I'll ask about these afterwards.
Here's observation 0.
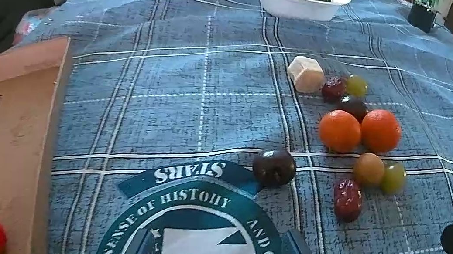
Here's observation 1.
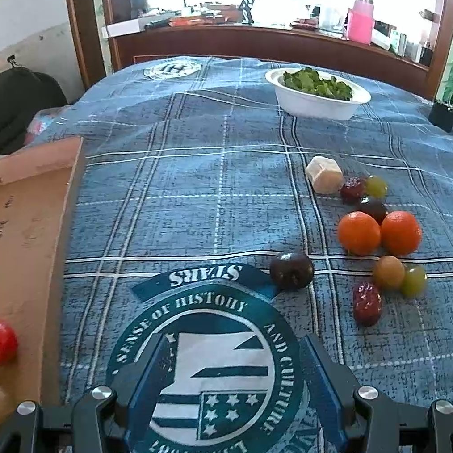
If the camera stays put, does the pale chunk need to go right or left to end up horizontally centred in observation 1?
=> left
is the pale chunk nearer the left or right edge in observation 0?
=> right
